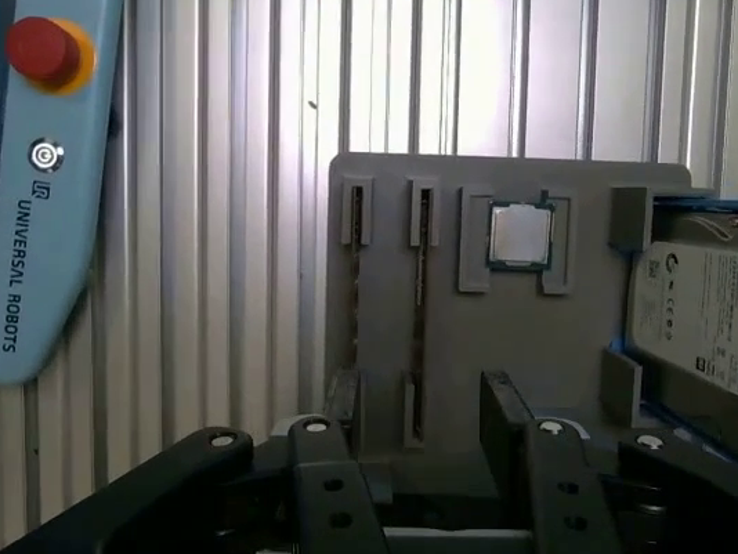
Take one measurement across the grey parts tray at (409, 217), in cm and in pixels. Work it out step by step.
True span: about 17.0 cm
Edge pixels: (327, 303), (623, 312)
Span in the image = sqrt((623 - 327)^2 + (312 - 303)^2) = 296 px
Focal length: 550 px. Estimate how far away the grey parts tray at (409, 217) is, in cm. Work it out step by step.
Distance = focal length * true span / span in the image = 550 * 17.0 / 296 = 31.6 cm
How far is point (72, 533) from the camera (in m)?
0.08
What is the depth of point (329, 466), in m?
0.10
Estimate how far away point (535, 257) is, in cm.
29.9
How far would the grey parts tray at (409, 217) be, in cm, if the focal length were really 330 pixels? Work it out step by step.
Distance = focal length * true span / span in the image = 330 * 17.0 / 296 = 19.0 cm
